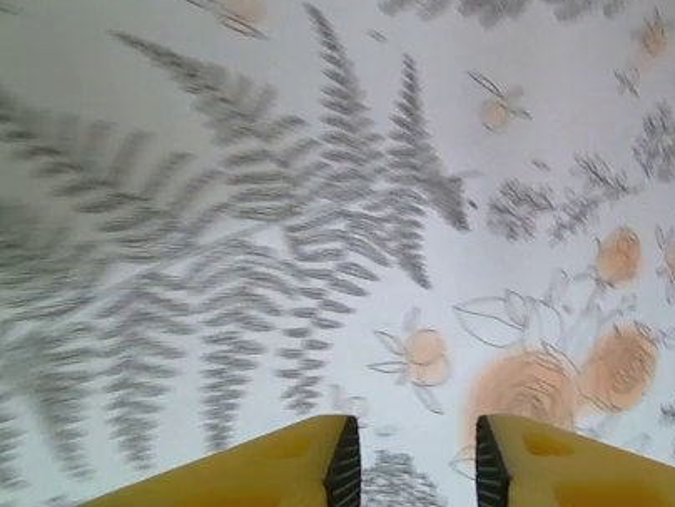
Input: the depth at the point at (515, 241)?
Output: It's roughly 18.6 centimeters from the lens.
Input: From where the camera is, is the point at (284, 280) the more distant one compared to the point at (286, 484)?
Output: yes
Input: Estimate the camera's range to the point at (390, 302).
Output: That's 17.5 centimeters.
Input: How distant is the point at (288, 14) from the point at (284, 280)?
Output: They're about 6.4 centimeters apart.
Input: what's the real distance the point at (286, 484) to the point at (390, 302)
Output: Approximately 10.4 centimeters.
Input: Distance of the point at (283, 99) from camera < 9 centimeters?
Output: no
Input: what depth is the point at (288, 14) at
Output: The depth is 15.1 centimeters.
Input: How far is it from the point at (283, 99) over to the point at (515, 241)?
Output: Around 7.9 centimeters.
